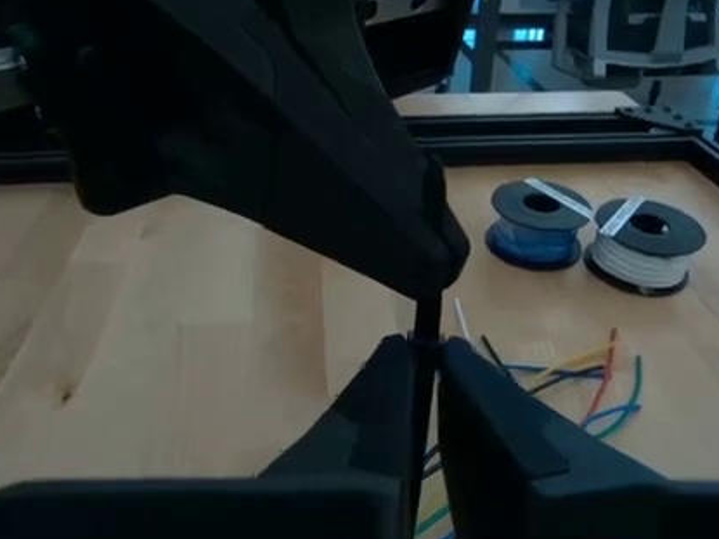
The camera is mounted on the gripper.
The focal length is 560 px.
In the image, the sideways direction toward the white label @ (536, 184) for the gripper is right.
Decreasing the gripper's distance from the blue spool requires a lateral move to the right.
